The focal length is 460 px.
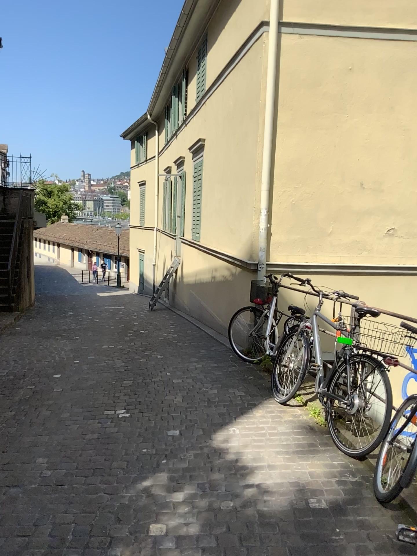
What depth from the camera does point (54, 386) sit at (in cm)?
468

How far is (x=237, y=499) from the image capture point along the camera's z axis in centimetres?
262

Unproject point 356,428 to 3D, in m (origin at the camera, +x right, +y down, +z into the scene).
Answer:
(1.12, 1.15, 3.52)

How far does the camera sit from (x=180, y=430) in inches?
142

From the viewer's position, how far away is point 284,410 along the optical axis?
400 cm

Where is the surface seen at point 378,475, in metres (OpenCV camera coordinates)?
(1.02, 1.20, 2.79)

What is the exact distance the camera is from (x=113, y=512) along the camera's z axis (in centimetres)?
252

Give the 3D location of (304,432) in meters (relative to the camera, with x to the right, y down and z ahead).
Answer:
(0.73, 1.20, 3.55)

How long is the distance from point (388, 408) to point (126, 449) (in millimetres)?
1809

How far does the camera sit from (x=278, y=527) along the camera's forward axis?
236 centimetres

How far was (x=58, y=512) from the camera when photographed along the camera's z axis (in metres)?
2.53

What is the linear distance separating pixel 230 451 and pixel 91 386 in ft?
6.56

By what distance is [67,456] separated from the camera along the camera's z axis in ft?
10.5

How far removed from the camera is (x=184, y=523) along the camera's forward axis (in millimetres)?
2410
